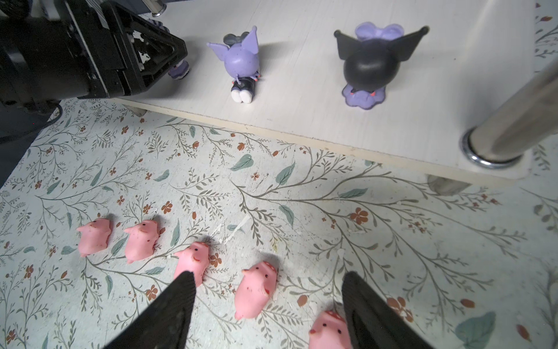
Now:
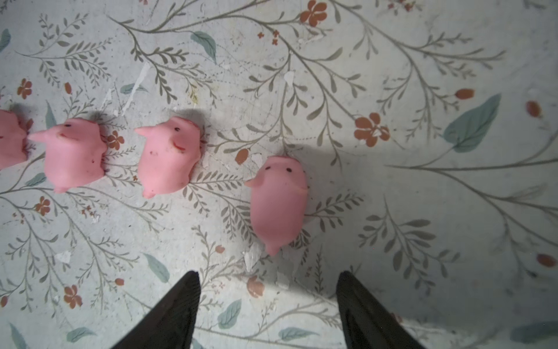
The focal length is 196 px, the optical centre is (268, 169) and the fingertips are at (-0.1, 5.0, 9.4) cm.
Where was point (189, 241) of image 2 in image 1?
out of view
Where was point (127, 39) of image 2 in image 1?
[239, 196]
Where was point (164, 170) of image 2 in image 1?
[253, 303]
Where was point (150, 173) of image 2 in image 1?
[244, 303]
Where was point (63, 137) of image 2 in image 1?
[194, 260]
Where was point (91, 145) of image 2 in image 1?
[204, 264]
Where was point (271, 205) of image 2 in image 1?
out of view
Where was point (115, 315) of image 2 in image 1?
out of view
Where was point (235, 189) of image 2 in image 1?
[294, 325]
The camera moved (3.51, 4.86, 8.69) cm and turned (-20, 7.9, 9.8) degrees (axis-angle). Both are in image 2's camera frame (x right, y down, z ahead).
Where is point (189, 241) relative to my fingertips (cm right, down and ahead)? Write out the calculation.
Match in image 1: out of view, so can't triangulate
Estimated depth ≈ 13.7 cm
Right of the camera ≈ -5.6 cm
Down from the camera ≈ 4.7 cm
Offset = (right, down, depth) − fingertips = (-5.6, 4.7, 13.7) − (-0.1, 5.0, 9.4) = (-5.5, -0.3, 4.3) cm
Between the fingers? no
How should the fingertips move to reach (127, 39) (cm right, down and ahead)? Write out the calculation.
Match in image 1: (239, 196)
Lens distortion: small, but non-square pixels can throw off triangulation
Estimated depth ≈ 14.8 cm
Right of the camera ≈ -10.7 cm
Down from the camera ≈ -9.3 cm
Offset = (right, down, depth) − fingertips = (-10.7, -9.3, 14.8) − (-0.1, 5.0, 9.4) = (-10.6, -14.3, 5.4) cm
Between the fingers? no
